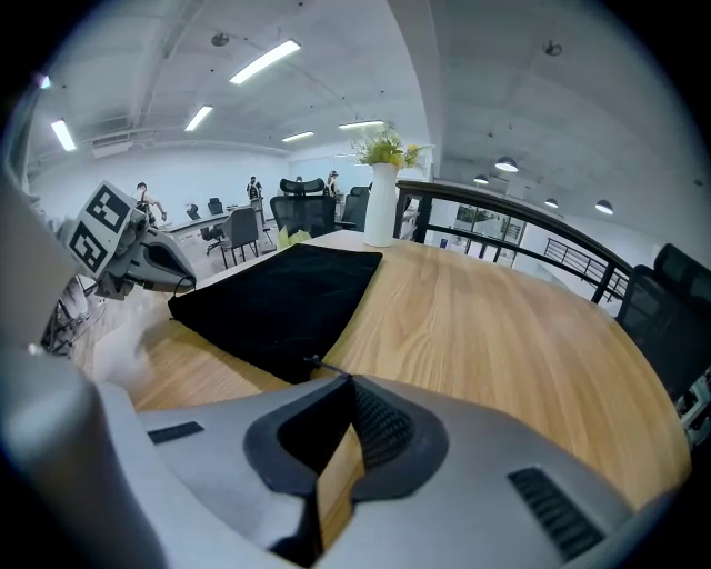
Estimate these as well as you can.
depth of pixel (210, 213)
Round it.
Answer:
374 centimetres.
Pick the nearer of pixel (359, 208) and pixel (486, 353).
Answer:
Pixel (486, 353).
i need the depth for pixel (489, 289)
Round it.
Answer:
30 centimetres.
